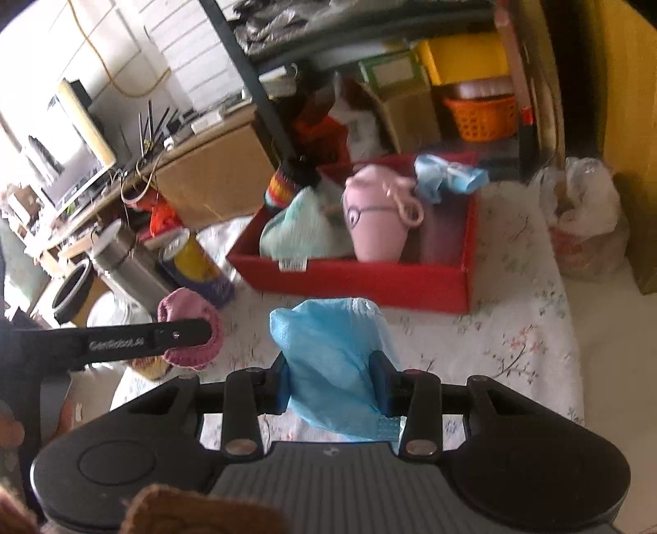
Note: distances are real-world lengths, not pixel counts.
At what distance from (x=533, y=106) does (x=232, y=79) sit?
2.876ft

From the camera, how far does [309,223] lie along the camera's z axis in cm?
29.2

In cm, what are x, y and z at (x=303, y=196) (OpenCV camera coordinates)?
(-2.8, -9.1, 30.4)

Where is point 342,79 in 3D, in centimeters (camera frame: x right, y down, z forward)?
(2.9, -52.2, 65.1)

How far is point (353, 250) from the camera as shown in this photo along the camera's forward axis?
30.4 cm

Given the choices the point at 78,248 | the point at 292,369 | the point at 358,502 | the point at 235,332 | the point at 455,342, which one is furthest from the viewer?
the point at 78,248

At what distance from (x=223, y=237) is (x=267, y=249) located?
0.247 meters

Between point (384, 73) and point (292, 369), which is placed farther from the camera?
point (384, 73)

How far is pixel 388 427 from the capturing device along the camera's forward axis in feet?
0.381

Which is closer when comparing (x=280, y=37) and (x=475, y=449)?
(x=475, y=449)

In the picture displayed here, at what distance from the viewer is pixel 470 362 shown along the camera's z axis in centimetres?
24.3

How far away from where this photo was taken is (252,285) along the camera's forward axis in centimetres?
39.8

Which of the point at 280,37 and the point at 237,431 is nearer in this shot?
the point at 237,431

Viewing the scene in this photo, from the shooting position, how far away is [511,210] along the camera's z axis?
1.060 ft

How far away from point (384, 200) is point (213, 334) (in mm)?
180

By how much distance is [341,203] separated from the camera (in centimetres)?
30.8

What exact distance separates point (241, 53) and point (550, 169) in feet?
2.318

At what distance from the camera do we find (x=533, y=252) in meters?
0.277

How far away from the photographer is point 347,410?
0.113 meters

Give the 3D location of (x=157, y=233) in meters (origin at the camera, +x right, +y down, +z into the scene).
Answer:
(-0.605, -0.184, 0.941)

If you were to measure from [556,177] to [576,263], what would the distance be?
19.3 cm

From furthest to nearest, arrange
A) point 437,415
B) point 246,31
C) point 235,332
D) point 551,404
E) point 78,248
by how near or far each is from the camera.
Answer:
point 78,248, point 246,31, point 235,332, point 551,404, point 437,415

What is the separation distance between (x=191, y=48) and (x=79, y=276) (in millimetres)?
946
